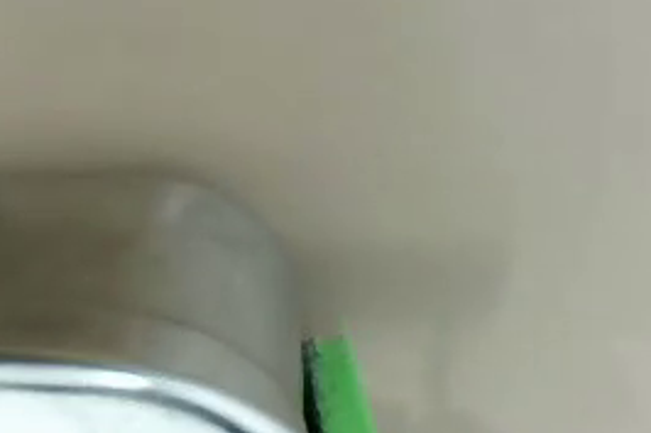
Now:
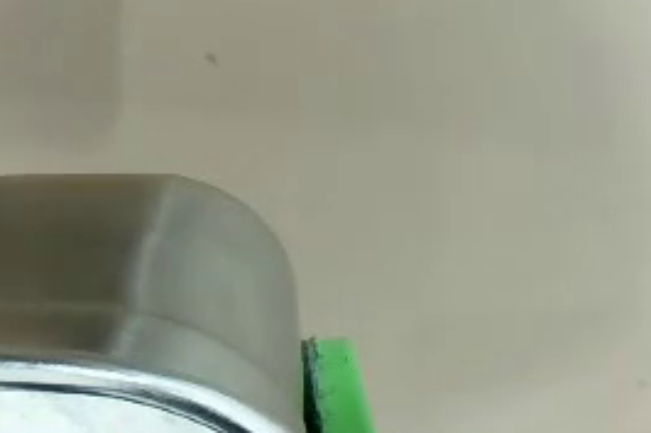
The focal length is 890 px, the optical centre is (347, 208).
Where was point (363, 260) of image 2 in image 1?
out of view
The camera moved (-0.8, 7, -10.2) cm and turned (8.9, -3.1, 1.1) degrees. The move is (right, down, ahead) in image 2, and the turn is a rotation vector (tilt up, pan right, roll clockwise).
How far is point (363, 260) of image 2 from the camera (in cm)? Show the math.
Same point in image 1: out of view, so can't triangulate
Depth by eye ≈ 27.0 cm
